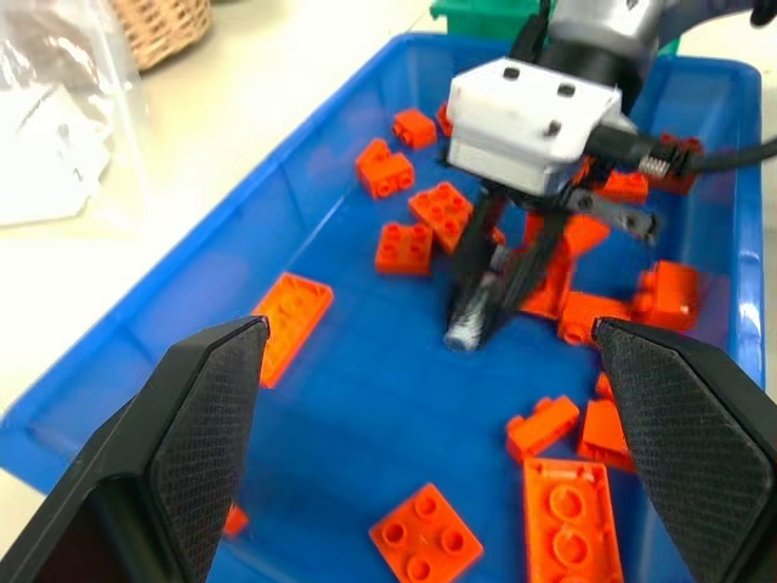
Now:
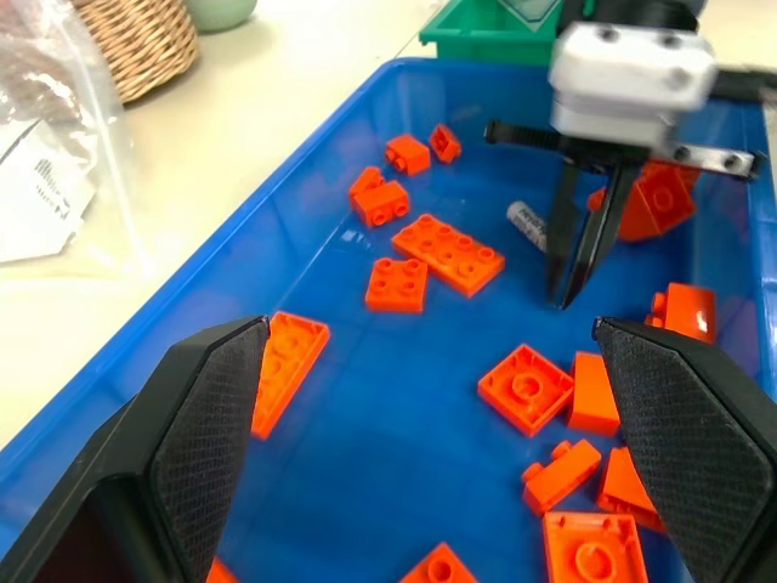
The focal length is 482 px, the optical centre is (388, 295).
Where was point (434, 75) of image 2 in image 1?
[442, 51]
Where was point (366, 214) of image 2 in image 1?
[371, 185]
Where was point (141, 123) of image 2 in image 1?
[155, 89]
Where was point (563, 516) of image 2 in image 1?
[541, 463]
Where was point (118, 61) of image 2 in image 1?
[133, 28]
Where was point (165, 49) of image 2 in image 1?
[179, 17]
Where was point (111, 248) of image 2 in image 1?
[126, 210]
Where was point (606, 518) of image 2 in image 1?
[580, 465]
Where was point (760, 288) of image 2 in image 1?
[736, 263]
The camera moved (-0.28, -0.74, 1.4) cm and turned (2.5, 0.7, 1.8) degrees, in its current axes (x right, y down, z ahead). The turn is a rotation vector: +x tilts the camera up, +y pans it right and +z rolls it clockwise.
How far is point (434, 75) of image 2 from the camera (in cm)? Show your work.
Same point in image 1: (442, 51)
Lens distortion: small
Without the rotation = (442, 51) rotated by (-2.5, -0.7, -1.8) degrees = (428, 76)
Shift in x = 428 - 434 = -6 px, too small to triangulate
Depth by eye ≈ 33.2 cm
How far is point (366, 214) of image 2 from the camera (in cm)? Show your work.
Same point in image 1: (371, 185)
Lens distortion: small
Without the rotation = (371, 185) rotated by (-2.5, -0.7, -1.8) degrees = (362, 208)
Shift in y = 208 - 214 = -6 px, too small to triangulate
Depth by eye ≈ 29.5 cm
